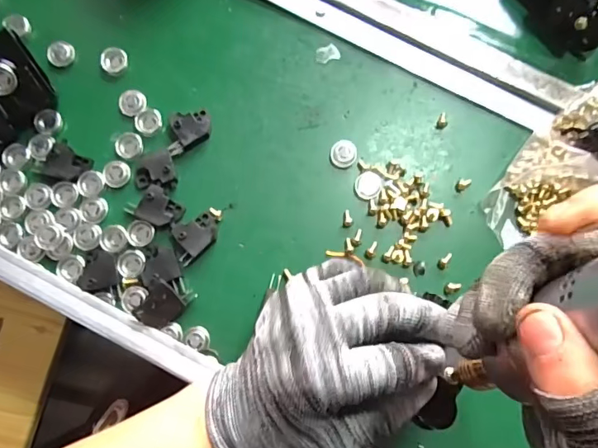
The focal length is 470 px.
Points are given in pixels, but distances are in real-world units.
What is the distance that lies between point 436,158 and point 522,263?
0.188 m

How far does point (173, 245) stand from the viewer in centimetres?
31.7

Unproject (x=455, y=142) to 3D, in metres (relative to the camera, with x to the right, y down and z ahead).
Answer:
(0.113, -0.059, 0.343)

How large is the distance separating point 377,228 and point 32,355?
1.377ft

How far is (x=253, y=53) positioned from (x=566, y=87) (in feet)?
0.751

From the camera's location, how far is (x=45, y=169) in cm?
32.1

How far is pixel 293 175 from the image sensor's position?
338mm

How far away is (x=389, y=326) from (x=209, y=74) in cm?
22.7

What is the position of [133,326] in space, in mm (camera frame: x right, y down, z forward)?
(-107, 66, 306)

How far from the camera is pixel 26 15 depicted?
0.351 meters

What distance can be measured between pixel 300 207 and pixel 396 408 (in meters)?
0.151

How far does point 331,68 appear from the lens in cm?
35.3

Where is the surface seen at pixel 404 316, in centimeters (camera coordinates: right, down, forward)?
(5.1, 4.4, 22.7)

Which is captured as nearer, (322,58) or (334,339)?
(334,339)

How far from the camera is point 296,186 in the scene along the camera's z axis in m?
0.336

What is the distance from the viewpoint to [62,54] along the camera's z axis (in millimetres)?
344

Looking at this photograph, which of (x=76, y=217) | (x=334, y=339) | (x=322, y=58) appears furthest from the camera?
(x=322, y=58)

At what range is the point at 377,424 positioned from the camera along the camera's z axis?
23.1 centimetres

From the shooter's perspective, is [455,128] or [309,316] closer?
[309,316]

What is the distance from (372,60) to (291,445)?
0.881 feet

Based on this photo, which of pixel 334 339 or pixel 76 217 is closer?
pixel 334 339

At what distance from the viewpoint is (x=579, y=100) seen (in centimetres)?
33.7

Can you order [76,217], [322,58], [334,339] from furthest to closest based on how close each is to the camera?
[322,58], [76,217], [334,339]
